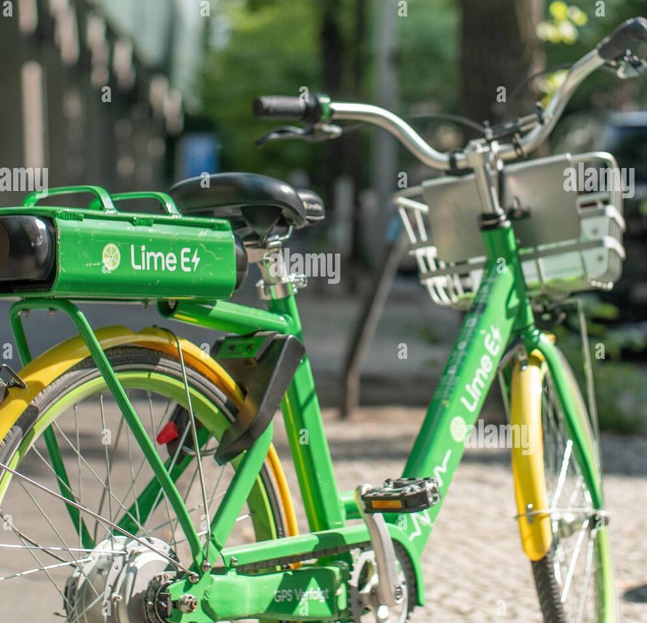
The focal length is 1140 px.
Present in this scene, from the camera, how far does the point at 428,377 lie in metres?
8.49

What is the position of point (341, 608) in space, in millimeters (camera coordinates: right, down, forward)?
(40, 649, 2504)

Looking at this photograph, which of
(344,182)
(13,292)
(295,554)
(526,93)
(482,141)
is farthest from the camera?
(344,182)

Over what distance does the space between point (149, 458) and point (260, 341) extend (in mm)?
421

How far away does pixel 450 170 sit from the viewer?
9.78 feet

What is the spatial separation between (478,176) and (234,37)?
29.9 meters

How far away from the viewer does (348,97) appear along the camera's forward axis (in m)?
19.4

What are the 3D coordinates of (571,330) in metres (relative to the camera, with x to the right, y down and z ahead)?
(1.60, 0.12, 7.38)

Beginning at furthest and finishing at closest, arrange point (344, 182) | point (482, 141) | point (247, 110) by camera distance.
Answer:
point (247, 110) → point (344, 182) → point (482, 141)

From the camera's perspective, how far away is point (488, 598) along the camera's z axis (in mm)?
3778

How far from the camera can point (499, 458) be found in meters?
6.05

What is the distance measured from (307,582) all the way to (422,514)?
390 millimetres

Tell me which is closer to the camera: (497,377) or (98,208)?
(98,208)

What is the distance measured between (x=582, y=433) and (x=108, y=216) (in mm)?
1579

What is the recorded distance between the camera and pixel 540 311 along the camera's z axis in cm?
312

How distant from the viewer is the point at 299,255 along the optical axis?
9.16 metres

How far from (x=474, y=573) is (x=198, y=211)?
2122mm

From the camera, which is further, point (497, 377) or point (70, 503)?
point (497, 377)

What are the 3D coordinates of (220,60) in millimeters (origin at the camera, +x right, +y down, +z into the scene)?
(-3025, -7332, 33237)

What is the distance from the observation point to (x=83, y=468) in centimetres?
225

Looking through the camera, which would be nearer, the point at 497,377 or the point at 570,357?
the point at 497,377

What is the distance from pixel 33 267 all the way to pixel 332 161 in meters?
16.6

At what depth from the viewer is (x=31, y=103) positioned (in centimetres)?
2174
